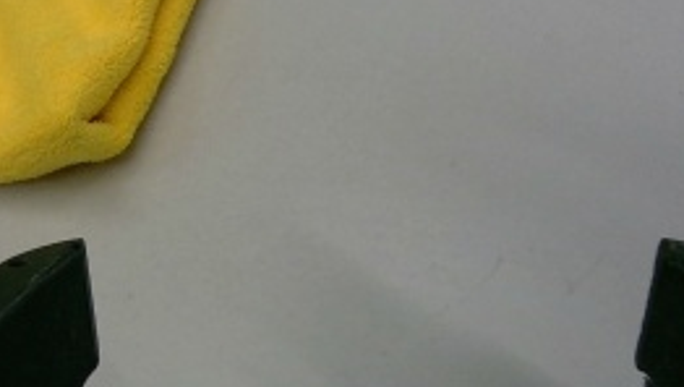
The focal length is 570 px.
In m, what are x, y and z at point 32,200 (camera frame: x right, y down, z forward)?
(-0.113, 0.002, 0.201)

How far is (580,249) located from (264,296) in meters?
0.086

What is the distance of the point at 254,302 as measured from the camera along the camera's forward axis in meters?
0.159

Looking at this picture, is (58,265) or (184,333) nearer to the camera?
(58,265)

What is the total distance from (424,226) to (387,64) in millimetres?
71

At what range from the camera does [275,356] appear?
147mm

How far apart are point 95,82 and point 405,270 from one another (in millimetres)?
126

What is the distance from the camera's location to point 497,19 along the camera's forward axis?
21.0 centimetres

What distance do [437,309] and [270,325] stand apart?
0.045 m

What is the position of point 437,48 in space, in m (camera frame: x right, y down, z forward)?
(0.034, -0.052, 0.207)

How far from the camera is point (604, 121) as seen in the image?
174 mm

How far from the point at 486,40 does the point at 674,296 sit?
139mm

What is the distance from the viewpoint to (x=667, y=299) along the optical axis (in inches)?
3.35

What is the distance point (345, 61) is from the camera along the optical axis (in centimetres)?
21.3

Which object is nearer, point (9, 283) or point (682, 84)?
point (9, 283)

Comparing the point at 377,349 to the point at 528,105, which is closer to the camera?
the point at 377,349

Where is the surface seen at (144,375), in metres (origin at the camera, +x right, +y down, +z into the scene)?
(-0.054, 0.050, 0.151)

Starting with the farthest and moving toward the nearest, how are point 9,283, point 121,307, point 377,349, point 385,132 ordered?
point 385,132 → point 121,307 → point 377,349 → point 9,283

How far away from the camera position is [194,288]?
0.165m

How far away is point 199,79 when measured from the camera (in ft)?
0.733

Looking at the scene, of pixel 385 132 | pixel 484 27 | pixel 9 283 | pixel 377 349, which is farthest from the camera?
pixel 484 27

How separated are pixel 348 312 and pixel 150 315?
0.193 feet

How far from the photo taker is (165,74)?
22.9 centimetres
